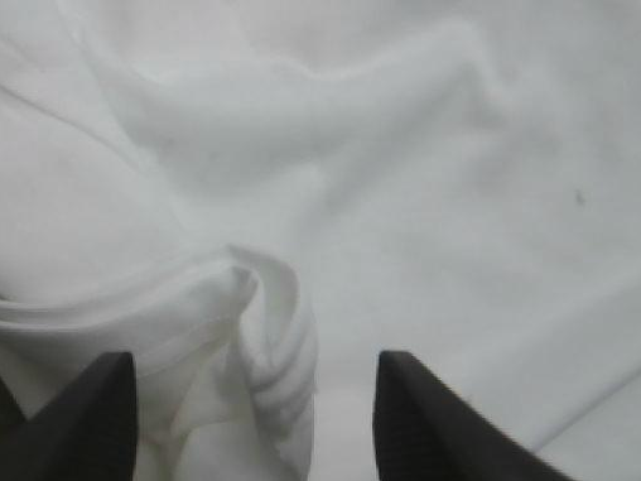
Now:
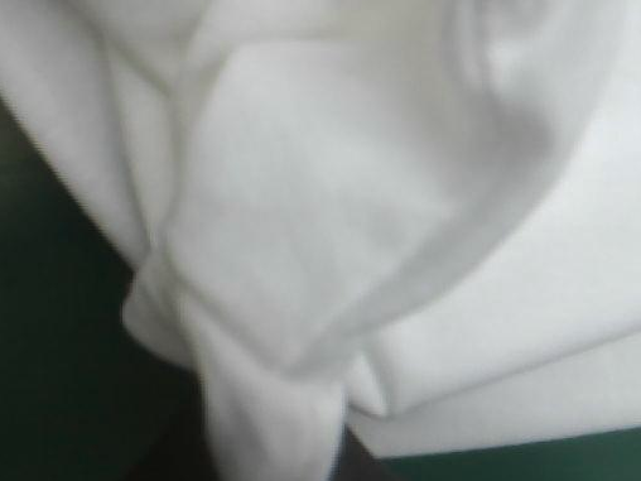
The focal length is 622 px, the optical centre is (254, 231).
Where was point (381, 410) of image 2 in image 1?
out of view
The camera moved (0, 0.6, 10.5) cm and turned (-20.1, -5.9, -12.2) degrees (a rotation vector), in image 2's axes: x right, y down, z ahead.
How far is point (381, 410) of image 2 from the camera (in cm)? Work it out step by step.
Same point in image 1: out of view, so can't triangulate
Depth by eye ≈ 10.2 cm
